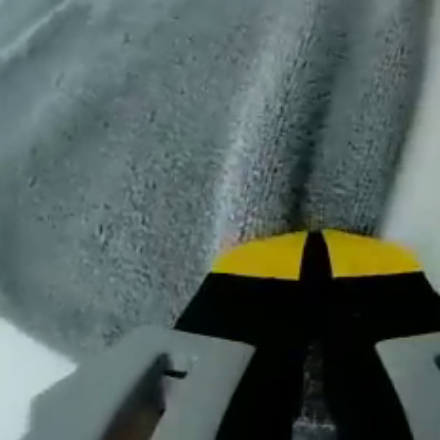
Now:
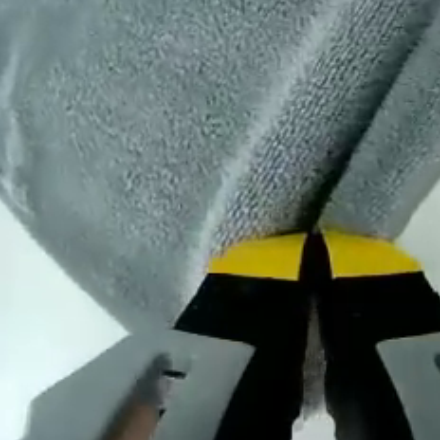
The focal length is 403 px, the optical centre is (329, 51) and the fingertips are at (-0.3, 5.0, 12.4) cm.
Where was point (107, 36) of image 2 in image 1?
[62, 111]
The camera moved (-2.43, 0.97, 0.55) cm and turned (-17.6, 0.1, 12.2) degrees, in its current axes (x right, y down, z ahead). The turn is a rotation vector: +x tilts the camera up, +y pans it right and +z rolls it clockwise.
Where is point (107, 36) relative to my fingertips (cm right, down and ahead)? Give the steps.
Match in image 1: (62, 111)
Lens distortion: too large to triangulate
Estimated depth: about 14.2 cm
Right of the camera: about -8.8 cm
Down from the camera: about -0.6 cm
From the fingertips = (right, down, depth) - fingertips = (-8.8, -0.6, 14.2) - (-0.3, 5.0, 12.4) = (-8.5, -5.6, 1.8) cm
Would the fingertips close on that exact spot? no
